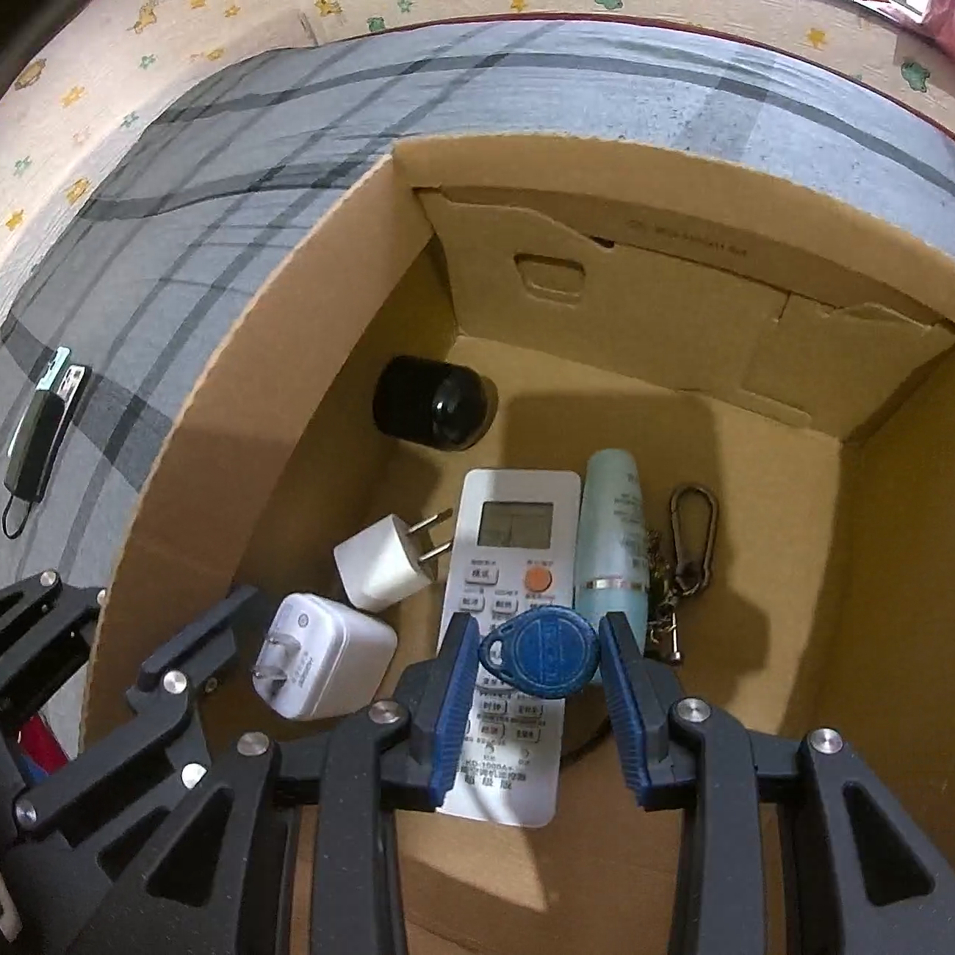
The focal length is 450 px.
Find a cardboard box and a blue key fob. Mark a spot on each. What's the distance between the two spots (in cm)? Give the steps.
Cardboard box: pixel (773, 346), depth: about 14.8 cm
Blue key fob: pixel (545, 651), depth: about 11.9 cm
Gap across the image: about 13.3 cm
Depth gap = 14.8 - 11.9 = 2.9 cm
Total distance = sqrt(gap across the image^2 + depth gap^2) = sqrt(13.3^2 + 2.9^2) = 13.6 cm
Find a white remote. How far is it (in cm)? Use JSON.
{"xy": [512, 558], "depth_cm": 16.5}
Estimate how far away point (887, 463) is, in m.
0.15
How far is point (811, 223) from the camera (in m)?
0.09
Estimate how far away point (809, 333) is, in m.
0.13
